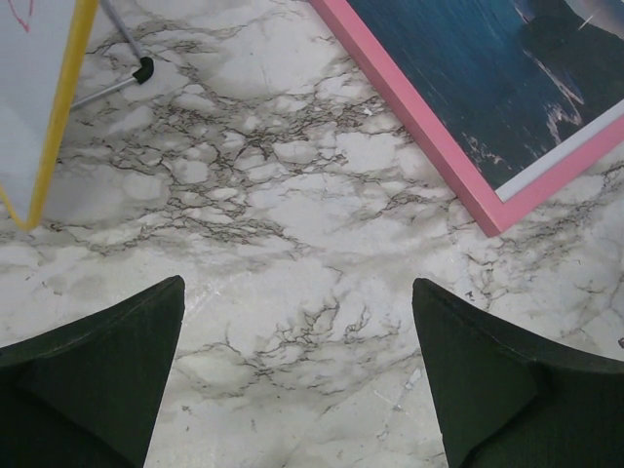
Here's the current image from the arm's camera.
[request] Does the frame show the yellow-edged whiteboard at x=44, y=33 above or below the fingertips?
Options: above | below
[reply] above
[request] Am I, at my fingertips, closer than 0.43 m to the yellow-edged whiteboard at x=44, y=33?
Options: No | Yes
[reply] Yes
